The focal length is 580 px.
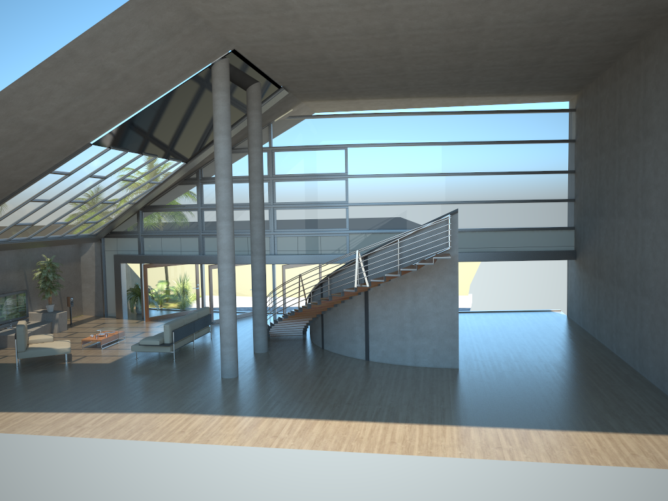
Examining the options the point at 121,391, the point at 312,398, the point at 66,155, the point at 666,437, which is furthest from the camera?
the point at 66,155

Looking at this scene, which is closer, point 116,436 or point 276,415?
point 116,436

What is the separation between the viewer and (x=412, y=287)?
13328 mm

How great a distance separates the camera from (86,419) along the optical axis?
33.8 ft

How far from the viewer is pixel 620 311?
1385 cm

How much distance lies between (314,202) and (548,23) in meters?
9.37

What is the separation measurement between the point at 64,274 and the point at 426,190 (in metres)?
12.9

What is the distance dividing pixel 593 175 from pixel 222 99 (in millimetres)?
10395

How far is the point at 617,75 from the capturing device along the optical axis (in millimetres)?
13973

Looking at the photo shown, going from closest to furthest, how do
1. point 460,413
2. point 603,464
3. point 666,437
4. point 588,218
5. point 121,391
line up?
point 603,464
point 666,437
point 460,413
point 121,391
point 588,218

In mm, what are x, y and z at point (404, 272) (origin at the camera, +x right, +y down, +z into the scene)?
(1502, 468, 12393)

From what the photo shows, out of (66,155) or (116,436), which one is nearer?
(116,436)

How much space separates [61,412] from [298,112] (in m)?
12.0

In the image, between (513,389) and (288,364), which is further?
(288,364)

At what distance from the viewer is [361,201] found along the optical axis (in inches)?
727

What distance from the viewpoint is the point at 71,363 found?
47.1 ft

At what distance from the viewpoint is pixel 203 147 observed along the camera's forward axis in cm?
1727

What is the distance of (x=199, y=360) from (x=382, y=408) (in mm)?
5659

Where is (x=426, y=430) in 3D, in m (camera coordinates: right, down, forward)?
(1.53, 2.95, 9.51)

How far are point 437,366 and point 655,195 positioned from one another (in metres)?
5.80

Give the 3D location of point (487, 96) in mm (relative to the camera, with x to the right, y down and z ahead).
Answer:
(4786, -4786, 18021)

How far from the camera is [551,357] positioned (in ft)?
45.9

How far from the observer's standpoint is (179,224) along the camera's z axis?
775 inches
